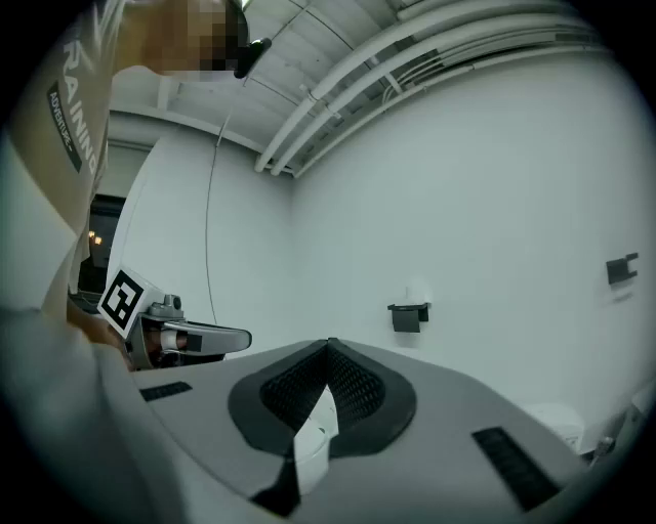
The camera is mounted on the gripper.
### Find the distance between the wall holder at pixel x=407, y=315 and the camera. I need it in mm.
640 mm.

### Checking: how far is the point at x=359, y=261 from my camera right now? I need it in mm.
988 mm.

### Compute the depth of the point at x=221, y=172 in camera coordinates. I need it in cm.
119.7 cm.

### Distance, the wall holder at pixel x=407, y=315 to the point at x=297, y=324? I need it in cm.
106.0 cm.

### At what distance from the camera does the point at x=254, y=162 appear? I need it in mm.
1469 mm.

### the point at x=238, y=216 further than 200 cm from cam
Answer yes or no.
No.

